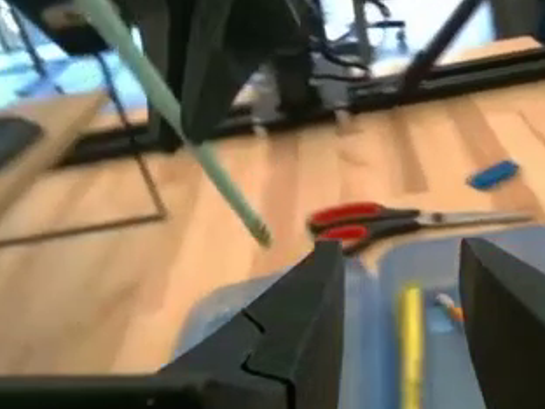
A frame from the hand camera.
What's the camera's distance to the spot at [149, 161]? About 74.8 centimetres.
How much farther than the spot at [172, 23] is the spot at [392, 266] from the camera? About 18.4 centimetres.
Let me check the distance from the spot at [159, 70] to the spot at [149, 161]. About 53.1 centimetres.
Find the distance between the spot at [159, 70] and the camera. About 22.9 centimetres.
